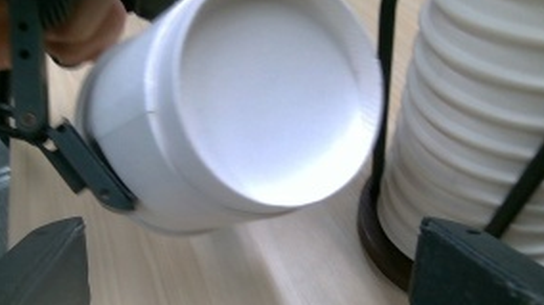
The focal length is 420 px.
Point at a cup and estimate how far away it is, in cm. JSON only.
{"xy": [230, 102], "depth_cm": 10.4}
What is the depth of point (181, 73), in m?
0.098
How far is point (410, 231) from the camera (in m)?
0.191
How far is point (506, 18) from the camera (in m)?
0.112
